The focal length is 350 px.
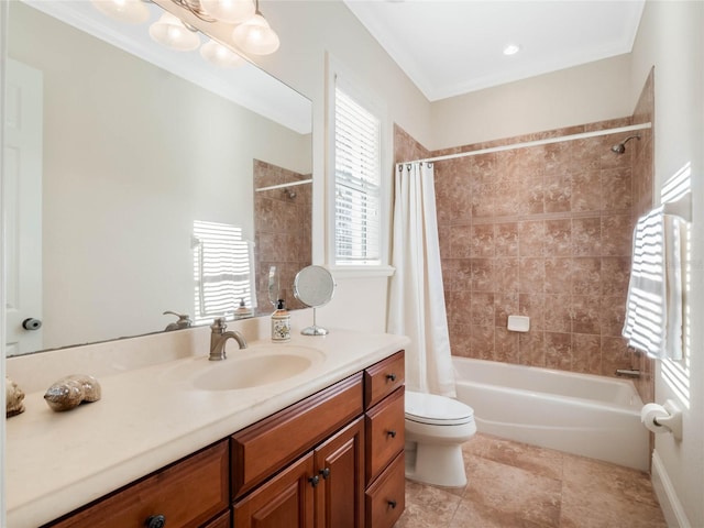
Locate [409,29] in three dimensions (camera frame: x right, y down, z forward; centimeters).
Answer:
(40, -162, 242)

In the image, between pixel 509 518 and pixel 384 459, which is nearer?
pixel 384 459

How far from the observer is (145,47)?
1.12 m

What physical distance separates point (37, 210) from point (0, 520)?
0.81 m

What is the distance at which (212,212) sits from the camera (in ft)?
4.41

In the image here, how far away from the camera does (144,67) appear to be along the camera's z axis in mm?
1124

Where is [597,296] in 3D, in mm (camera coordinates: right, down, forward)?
(1883, 249, 2684)

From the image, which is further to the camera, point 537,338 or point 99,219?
point 537,338

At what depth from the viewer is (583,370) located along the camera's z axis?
2.72 metres

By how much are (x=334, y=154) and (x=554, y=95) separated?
6.91 ft

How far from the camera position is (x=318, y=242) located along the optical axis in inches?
73.8

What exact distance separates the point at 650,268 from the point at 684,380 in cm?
48

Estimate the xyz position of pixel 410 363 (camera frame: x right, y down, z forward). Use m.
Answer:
(0.44, 0.74, 2.60)

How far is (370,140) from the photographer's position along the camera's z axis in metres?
2.45

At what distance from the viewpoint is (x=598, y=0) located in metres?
2.19

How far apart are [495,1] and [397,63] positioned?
76cm

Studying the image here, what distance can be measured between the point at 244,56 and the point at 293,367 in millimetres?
1276

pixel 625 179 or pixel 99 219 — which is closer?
pixel 99 219

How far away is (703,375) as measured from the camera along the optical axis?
120 centimetres

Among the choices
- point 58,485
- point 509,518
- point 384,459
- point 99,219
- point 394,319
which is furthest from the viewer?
point 394,319

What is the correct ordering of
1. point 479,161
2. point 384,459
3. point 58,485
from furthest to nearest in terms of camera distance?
1. point 479,161
2. point 384,459
3. point 58,485

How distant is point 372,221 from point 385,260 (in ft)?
1.00

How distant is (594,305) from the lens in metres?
2.69
